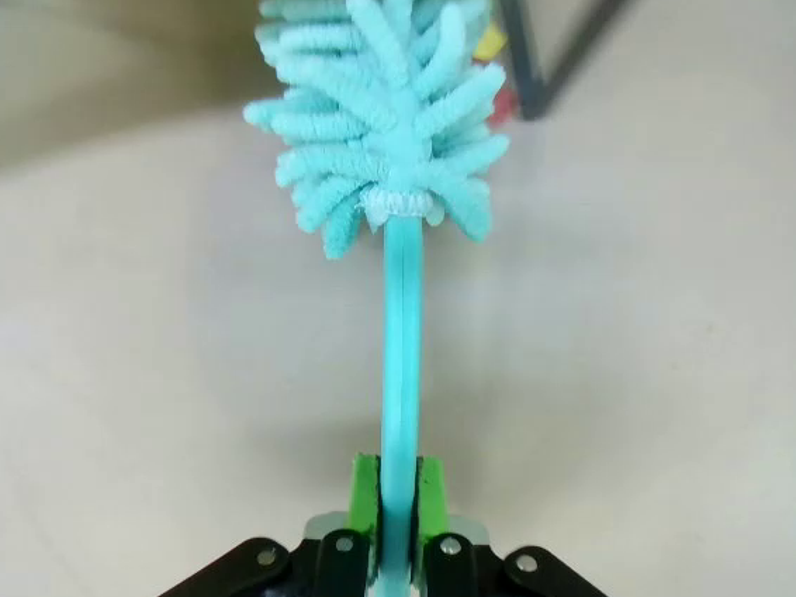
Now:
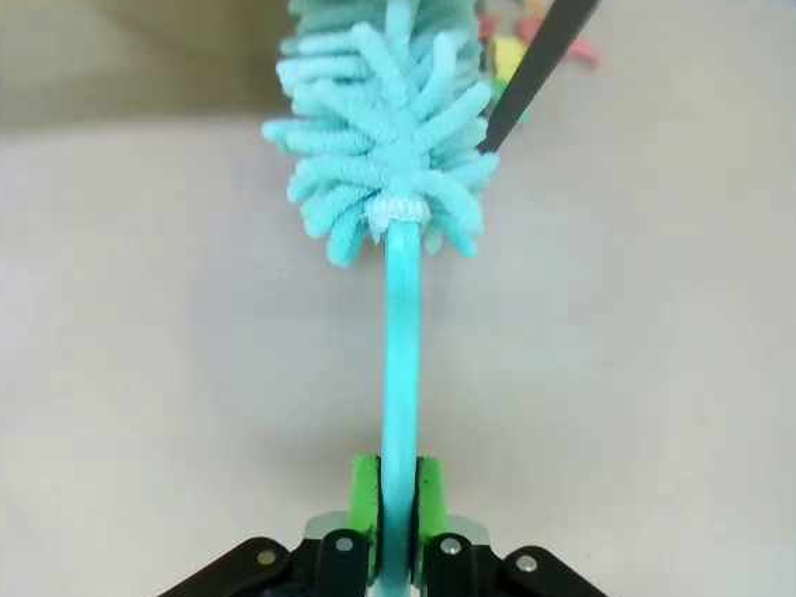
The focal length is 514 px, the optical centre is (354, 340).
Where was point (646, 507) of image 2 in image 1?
[762, 477]
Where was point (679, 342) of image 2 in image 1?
[783, 287]
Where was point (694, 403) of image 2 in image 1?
out of view
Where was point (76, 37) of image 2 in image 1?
[45, 53]
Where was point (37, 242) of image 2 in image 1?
[45, 284]
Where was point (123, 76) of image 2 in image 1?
[102, 83]
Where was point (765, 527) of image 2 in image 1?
out of view
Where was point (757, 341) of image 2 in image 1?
out of view
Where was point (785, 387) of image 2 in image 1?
out of view
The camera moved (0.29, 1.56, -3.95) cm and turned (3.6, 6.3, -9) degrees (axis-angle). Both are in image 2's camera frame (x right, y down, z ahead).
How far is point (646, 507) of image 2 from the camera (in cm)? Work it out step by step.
Match in image 1: (762, 477)
Lens distortion: too large to triangulate
Depth by eye ~ 23.8 cm
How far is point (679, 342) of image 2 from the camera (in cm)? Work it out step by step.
Match in image 1: (783, 287)
Lens distortion: too large to triangulate
Depth by eye ~ 23.2 cm
